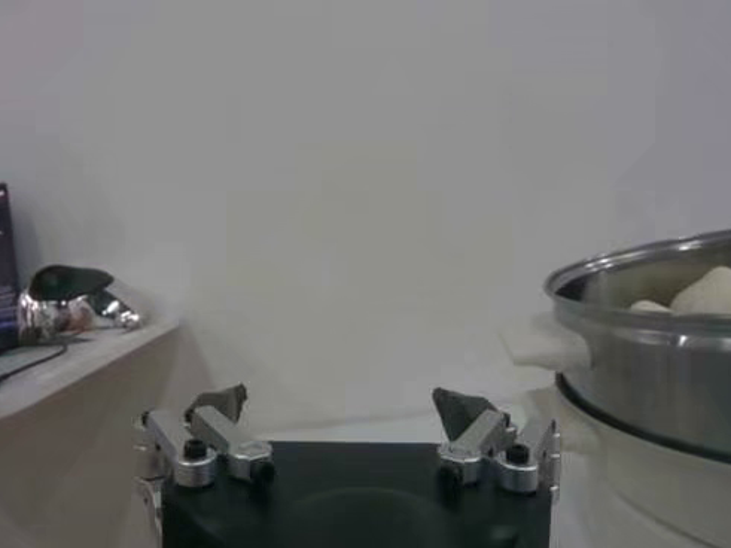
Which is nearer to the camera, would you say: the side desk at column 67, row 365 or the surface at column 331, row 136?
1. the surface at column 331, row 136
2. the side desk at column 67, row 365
2
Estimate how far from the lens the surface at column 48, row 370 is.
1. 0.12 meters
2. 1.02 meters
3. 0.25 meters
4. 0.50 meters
4
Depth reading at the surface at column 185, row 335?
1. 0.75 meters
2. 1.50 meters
1
